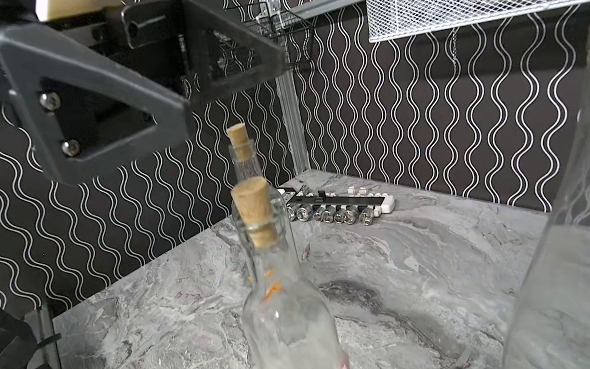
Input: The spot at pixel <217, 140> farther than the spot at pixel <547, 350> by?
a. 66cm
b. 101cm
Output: a. 66cm
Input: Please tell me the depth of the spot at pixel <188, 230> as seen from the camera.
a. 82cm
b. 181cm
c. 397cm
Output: a. 82cm
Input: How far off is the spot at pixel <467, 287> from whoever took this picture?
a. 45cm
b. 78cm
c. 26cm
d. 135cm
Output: a. 45cm
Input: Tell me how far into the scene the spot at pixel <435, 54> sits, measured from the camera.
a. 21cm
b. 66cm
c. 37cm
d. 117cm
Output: b. 66cm
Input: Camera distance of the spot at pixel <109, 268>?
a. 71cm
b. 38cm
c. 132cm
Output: a. 71cm
